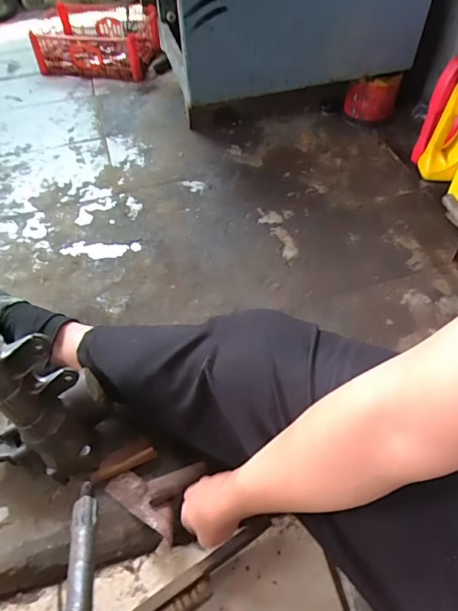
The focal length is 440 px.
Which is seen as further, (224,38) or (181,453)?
(224,38)

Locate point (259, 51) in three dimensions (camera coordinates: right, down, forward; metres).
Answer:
(0.072, -0.600, 1.025)

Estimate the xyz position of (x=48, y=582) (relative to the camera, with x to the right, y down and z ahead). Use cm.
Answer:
(-26.9, 41.3, 65.0)

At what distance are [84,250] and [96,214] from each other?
0.125m

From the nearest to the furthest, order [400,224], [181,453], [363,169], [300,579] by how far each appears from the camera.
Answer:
1. [300,579]
2. [181,453]
3. [400,224]
4. [363,169]

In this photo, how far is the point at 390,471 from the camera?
14.53 inches

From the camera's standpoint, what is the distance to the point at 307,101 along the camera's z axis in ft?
4.324

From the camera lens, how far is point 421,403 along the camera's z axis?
0.329 meters

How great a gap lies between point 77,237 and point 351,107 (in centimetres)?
84.9

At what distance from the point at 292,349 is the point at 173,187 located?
77.6cm

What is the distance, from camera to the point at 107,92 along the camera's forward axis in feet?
4.643

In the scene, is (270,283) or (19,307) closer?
(19,307)

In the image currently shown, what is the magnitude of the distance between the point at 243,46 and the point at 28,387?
0.867 meters

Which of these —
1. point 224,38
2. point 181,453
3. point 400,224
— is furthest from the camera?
point 400,224

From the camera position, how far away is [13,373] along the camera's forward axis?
603mm

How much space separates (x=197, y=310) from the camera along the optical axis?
932mm

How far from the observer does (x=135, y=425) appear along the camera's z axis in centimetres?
76.9

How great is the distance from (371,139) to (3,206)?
1.027 metres

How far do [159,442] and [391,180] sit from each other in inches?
35.31

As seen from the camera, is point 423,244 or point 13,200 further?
point 13,200

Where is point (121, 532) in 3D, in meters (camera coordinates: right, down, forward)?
(-0.167, 0.351, 0.677)

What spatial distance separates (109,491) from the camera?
70.6 cm

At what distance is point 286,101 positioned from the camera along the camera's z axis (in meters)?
1.305
